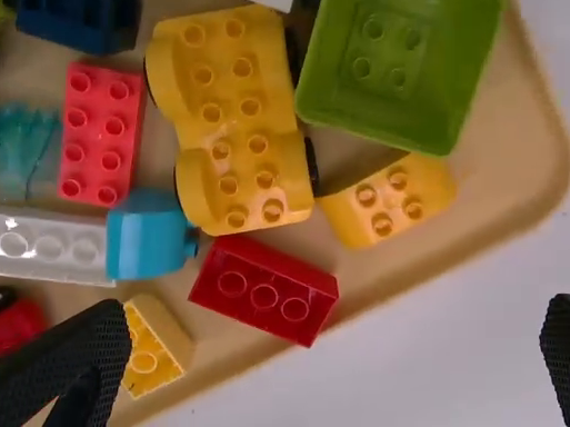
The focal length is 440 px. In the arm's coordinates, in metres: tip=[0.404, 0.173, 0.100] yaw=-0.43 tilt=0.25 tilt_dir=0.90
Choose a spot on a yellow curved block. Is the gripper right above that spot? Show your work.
Yellow curved block: at (390, 198)
Where the gripper would land: (322, 186)
Gap right in the picture ≈ 0.031 m
Gap up in the picture ≈ -0.005 m
Picture right, in the arm's axes = (cos(yaw), sin(yaw)) = (cos(-0.43), sin(-0.43)) = (0.909, -0.417)
Picture up, in the arm's axes = (-sin(yaw), cos(yaw)) = (0.417, 0.909)
Move = gap right × picture right + gap up × picture up = 0.031 × (0.909, -0.417) + (-0.005) × (0.417, 0.909) = (0.026, -0.017) m
Goal = tip + move = (0.404, 0.173) + (0.026, -0.017) = (0.430, 0.156) m
Distance to move = √(0.026² + (-0.017)²) = 0.031 m
Lined up (within 0.02 m)? 0.031 ≥ 0.02, so no
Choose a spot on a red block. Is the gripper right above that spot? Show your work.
Red block: at (265, 291)
Where the gripper would land: (322, 186)
Gap right in the picture ≈ -0.029 m
Gap up in the picture ≈ -0.050 m
Picture right, in the arm's axes = (cos(yaw), sin(yaw)) = (cos(-0.43), sin(-0.43)) = (0.909, -0.417)
Picture up, in the arm's axes = (-sin(yaw), cos(yaw)) = (0.417, 0.909)
Move = gap right × picture right + gap up × picture up = -0.029 × (0.909, -0.417) + (-0.050) × (0.417, 0.909) = (-0.047, -0.033) m
Goal = tip + move = (0.404, 0.173) + (-0.047, -0.033) = (0.357, 0.140) m
Distance to move = √((-0.047)² + (-0.033)²) = 0.057 m
Lined up (within 0.02 m)? 0.057 ≥ 0.02, so no
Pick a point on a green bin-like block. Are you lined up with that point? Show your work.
Green bin-like block: at (401, 47)
Where the gripper would land: (322, 186)
Gap right in the picture ≈ 0.033 m
Gap up in the picture ≈ 0.062 m
Picture right, in the arm's axes = (cos(yaw), sin(yaw)) = (cos(-0.43), sin(-0.43)) = (0.909, -0.417)
Picture up, in the arm's axes = (-sin(yaw), cos(yaw)) = (0.417, 0.909)
Move = gap right × picture right + gap up × picture up = 0.033 × (0.909, -0.417) + 0.062 × (0.417, 0.909) = (0.056, 0.043) m
Goal = tip + move = (0.404, 0.173) + (0.056, 0.043) = (0.460, 0.216) m
Distance to move = √(0.056² + 0.043²) = 0.071 m
Lined up (within 0.02 m)? 0.071 ≥ 0.02, so no
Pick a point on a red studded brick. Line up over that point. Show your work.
Red studded brick: at (100, 133)
Where the gripper would land: (322, 186)
Gap right in the picture ≈ -0.099 m
Gap up in the picture ≈ 0.027 m
Picture right, in the arm's axes = (cos(yaw), sin(yaw)) = (cos(-0.43), sin(-0.43)) = (0.909, -0.417)
Picture up, in the arm's axes = (-sin(yaw), cos(yaw)) = (0.417, 0.909)
Move = gap right × picture right + gap up × picture up = -0.099 × (0.909, -0.417) + 0.027 × (0.417, 0.909) = (-0.079, 0.066) m
Goal = tip + move = (0.404, 0.173) + (-0.079, 0.066) = (0.325, 0.239) m
Distance to move = √((-0.079)² + 0.066²) = 0.103 m
Lined up already (within 0.02 m)? 0.103 ≥ 0.02, so no
